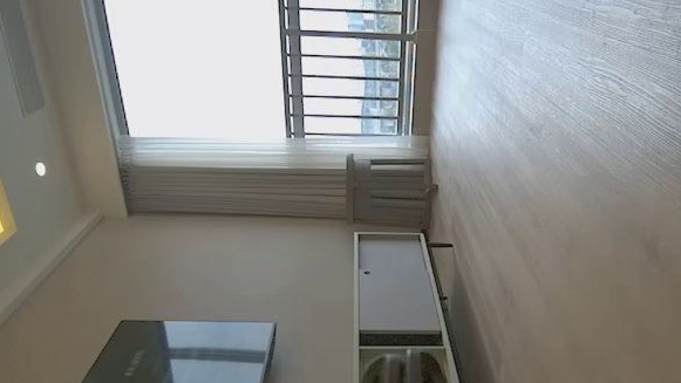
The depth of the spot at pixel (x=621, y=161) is 42 inches.
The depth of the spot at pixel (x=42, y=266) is 142 inches.
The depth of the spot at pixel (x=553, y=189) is 57 inches.
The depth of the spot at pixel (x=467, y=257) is 100 inches.
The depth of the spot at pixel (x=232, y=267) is 135 inches.
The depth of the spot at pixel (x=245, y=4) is 165 inches.
